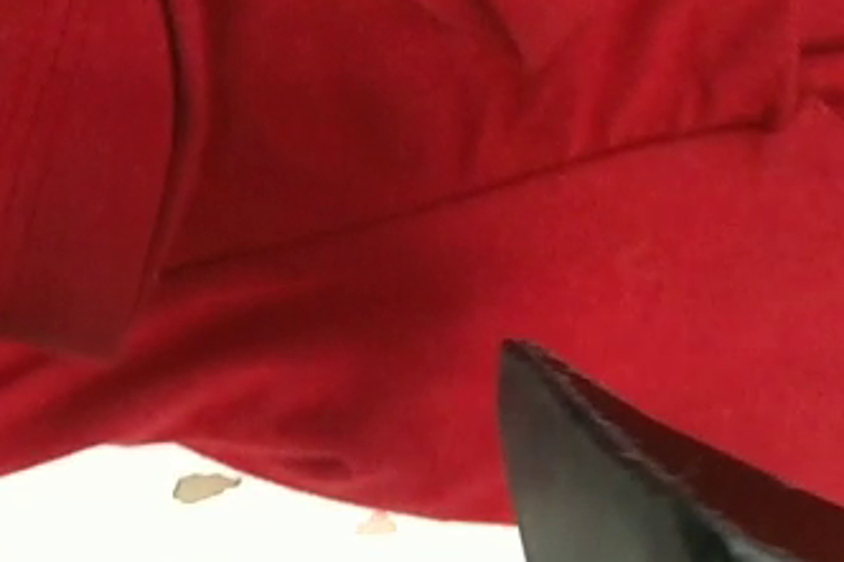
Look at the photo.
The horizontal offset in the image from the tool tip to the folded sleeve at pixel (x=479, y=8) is 3.6 cm right.
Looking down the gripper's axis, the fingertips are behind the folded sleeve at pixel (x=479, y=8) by 3.7 cm.
